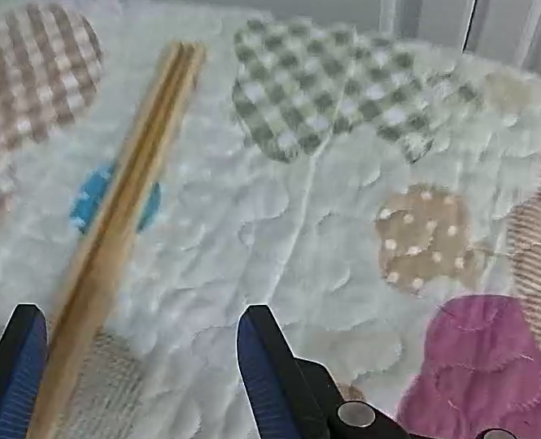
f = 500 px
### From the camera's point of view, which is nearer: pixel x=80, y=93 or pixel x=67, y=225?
pixel x=67, y=225

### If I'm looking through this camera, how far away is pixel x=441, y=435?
approx. 0.170 meters

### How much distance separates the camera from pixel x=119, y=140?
approx. 0.236 meters

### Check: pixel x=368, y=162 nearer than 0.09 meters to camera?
no

